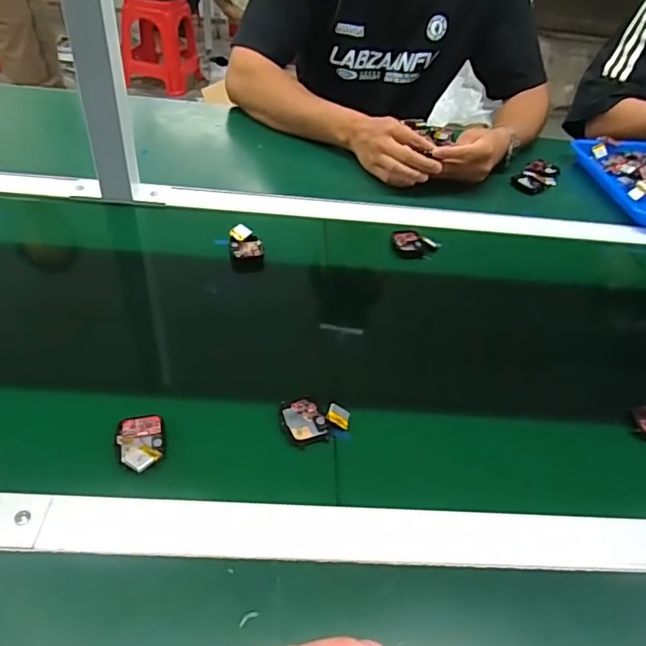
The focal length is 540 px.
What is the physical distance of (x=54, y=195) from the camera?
66.9 centimetres

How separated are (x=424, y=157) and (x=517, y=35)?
16.51 inches

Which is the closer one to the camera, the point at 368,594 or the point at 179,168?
the point at 368,594

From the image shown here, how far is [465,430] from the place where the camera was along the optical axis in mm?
480

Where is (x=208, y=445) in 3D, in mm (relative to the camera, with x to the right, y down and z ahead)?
(-93, 99, 433)

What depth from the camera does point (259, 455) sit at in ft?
1.41

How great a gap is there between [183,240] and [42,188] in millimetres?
181

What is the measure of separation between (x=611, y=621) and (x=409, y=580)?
136 millimetres

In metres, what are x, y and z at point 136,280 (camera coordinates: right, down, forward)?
(-0.272, -0.061, 0.783)

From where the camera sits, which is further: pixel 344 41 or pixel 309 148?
pixel 344 41

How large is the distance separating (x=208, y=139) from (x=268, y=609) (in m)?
0.69

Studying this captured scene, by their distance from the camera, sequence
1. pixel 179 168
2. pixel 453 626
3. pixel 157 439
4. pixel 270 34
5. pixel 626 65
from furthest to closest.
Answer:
pixel 626 65 → pixel 270 34 → pixel 179 168 → pixel 157 439 → pixel 453 626

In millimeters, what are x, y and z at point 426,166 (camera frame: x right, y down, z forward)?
(142, -214, 732)

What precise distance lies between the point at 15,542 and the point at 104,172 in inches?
17.37

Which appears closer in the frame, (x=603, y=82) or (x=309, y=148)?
(x=309, y=148)

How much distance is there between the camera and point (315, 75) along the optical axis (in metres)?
0.98

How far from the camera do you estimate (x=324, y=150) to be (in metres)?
0.83

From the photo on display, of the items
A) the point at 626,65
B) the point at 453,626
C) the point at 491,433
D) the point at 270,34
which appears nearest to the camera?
the point at 453,626

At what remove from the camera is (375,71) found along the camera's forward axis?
0.98 m

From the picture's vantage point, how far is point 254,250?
2.047 ft

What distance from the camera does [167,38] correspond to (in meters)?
2.50

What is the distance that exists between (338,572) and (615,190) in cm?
72.0

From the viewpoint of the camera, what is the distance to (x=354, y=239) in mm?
669
